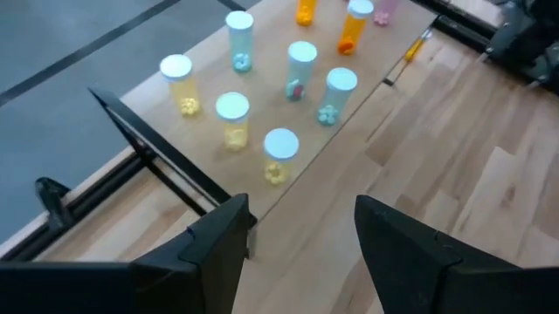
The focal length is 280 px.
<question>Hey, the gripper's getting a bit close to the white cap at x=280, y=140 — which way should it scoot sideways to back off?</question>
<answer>right</answer>
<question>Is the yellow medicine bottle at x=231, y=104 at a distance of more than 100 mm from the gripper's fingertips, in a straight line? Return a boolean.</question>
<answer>true</answer>
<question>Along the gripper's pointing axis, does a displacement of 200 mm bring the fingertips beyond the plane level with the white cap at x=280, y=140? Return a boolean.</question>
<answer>true</answer>
